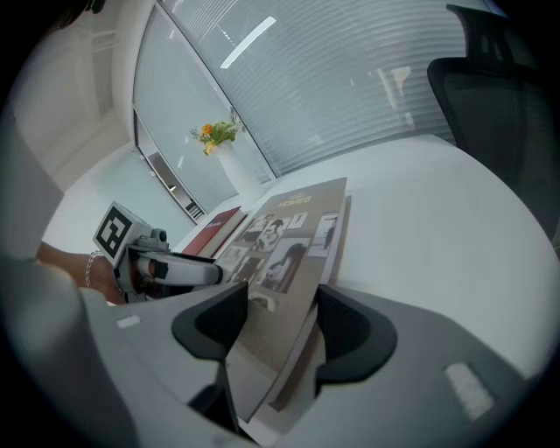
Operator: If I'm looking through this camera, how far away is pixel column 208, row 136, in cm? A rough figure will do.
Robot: 35 cm or so.
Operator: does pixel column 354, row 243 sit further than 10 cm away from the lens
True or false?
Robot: true
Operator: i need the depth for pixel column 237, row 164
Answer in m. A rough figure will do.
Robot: It's 0.42 m away.
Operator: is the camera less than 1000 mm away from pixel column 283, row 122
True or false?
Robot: true
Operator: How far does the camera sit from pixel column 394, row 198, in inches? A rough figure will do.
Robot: It's 6 in away.
